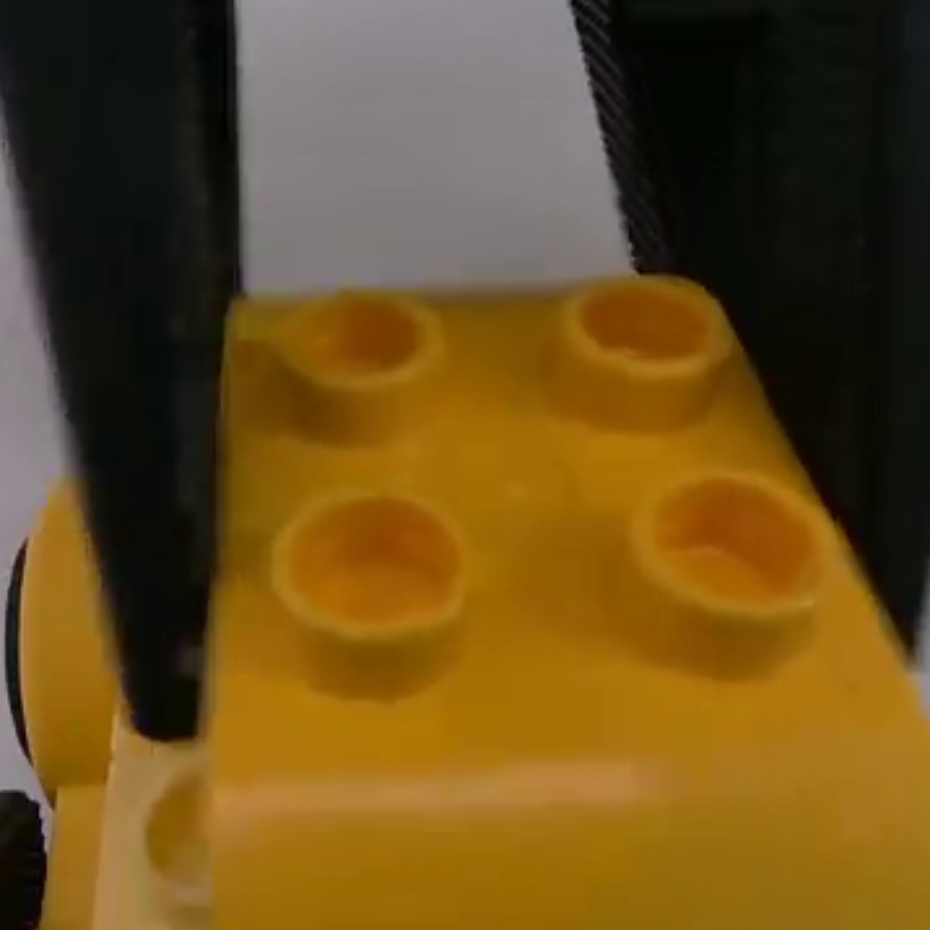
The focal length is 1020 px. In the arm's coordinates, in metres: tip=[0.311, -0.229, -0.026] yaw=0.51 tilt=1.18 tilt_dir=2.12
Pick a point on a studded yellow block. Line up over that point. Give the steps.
Studded yellow block: pixel (546, 523)
Spot straight below the gripper: (365, 842)
Offset right in the image ≈ 0.016 m
Offset up in the image ≈ -0.003 m
Image right, in the arm's axes = (cos(yaw), sin(yaw)) = (cos(0.51), sin(0.51)) = (0.873, 0.488)
Image up, in the arm's axes = (-sin(yaw), cos(yaw)) = (-0.488, 0.873)
Move = offset right × image right + offset up × image up = 0.016 × (0.873, 0.488) + (-0.003) × (-0.488, 0.873) = (0.015, 0.005) m
Target = tip + move = (0.311, -0.229) + (0.015, 0.005) = (0.326, -0.224) m
Length of the move = √(0.015² + 0.005²) = 0.016 m
Lined up already (within 0.02 m)? 0.016 < 0.02, so yes
